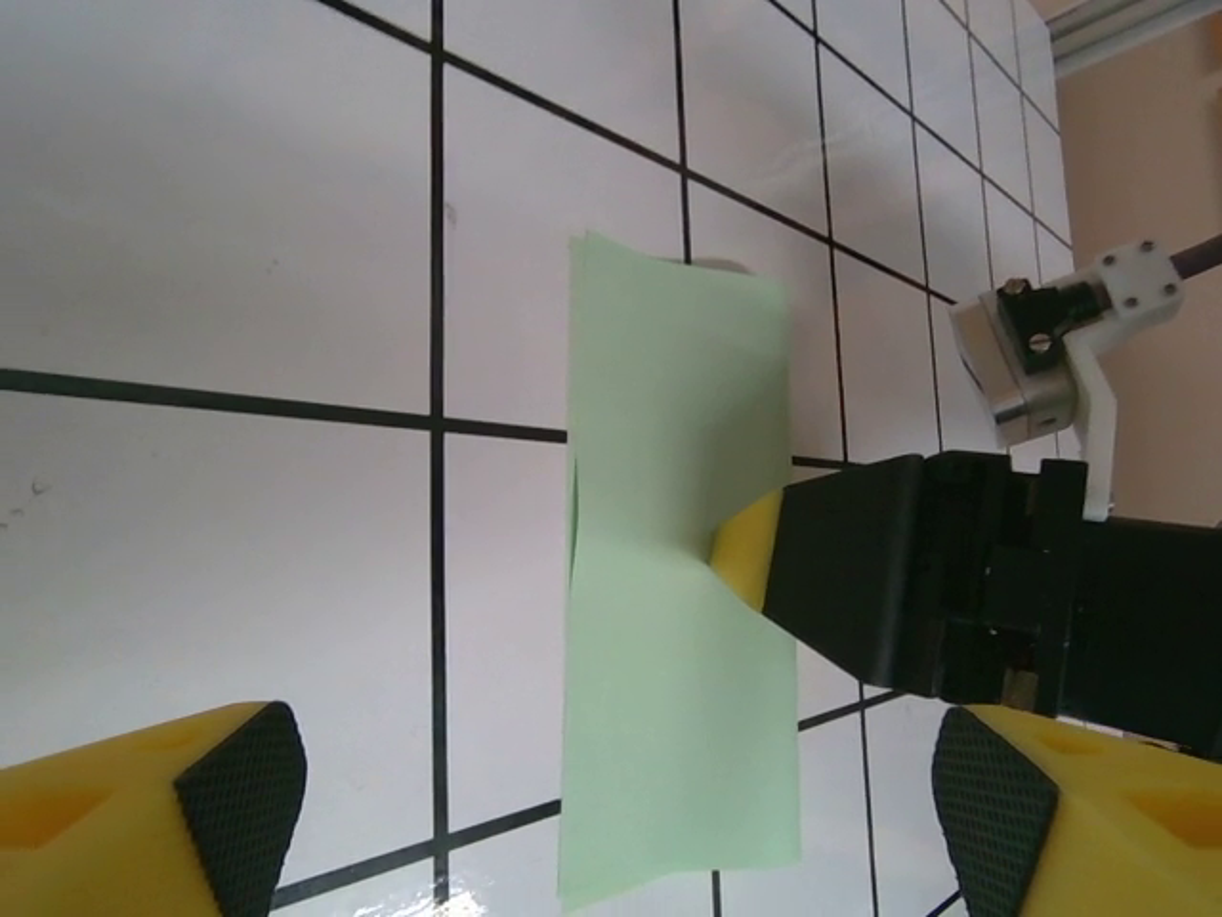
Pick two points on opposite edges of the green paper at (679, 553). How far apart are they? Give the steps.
Actual size ≈ 19.4 cm
Edges: (679, 266), (679, 870)
Size in pixels = 870 − 266 = 604 px
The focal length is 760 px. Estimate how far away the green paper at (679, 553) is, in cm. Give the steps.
Depth = focal length × actual size / size in pixels = 760 × 19.4 / 604 = 24.4 cm
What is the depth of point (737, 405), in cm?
27.5
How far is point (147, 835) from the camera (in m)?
0.065
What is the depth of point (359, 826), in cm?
16.4
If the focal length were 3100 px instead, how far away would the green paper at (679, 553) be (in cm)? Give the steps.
Depth = focal length × actual size / size in pixels = 3100 × 19.4 / 604 = 99.6 cm
